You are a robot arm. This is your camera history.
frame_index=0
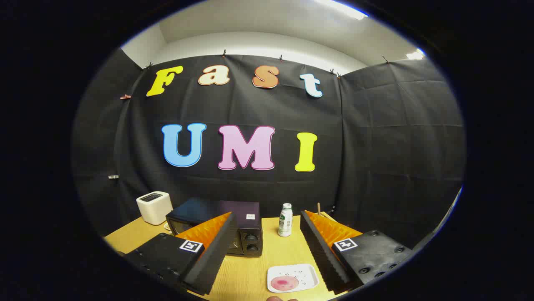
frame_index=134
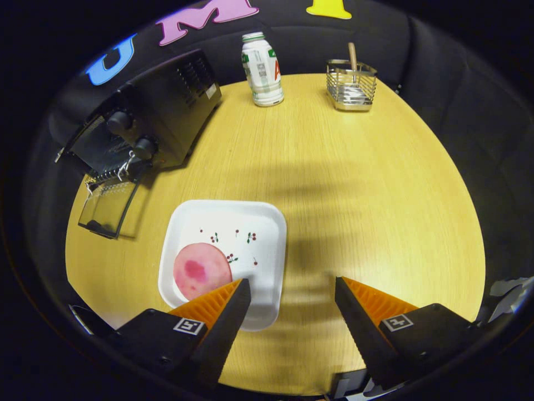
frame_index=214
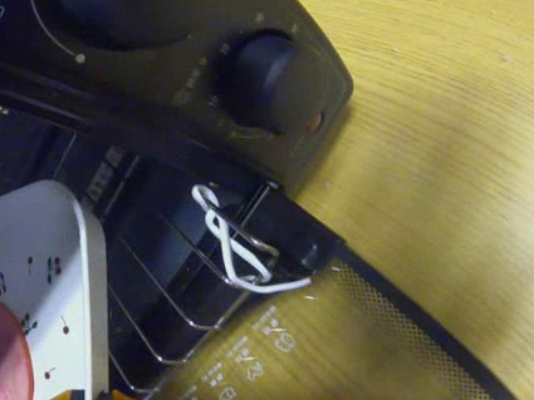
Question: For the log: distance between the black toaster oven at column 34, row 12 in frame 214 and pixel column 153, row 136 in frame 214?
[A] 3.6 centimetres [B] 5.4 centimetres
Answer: [B] 5.4 centimetres

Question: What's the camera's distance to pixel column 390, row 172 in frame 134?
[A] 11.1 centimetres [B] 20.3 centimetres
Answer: [B] 20.3 centimetres

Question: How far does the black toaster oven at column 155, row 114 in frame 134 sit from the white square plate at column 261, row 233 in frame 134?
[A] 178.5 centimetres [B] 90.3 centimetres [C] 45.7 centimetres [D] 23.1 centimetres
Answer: [D] 23.1 centimetres

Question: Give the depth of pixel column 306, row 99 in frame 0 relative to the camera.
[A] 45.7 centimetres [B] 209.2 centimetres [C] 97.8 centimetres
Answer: [C] 97.8 centimetres

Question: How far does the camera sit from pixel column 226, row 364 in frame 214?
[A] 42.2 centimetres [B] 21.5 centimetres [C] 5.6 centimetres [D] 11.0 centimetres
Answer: [B] 21.5 centimetres

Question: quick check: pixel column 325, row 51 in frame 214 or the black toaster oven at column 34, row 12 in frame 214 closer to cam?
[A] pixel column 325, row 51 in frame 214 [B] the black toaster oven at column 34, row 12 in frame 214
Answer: [B] the black toaster oven at column 34, row 12 in frame 214

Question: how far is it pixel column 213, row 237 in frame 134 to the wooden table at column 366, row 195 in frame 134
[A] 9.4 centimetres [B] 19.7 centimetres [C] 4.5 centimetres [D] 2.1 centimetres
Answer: [B] 19.7 centimetres

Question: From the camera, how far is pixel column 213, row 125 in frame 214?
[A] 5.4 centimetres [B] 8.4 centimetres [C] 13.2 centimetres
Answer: [C] 13.2 centimetres

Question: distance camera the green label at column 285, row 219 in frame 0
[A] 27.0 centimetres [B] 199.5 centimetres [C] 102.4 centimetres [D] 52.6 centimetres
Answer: [D] 52.6 centimetres

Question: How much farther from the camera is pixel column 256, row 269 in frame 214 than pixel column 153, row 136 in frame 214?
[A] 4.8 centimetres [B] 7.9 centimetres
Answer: [A] 4.8 centimetres

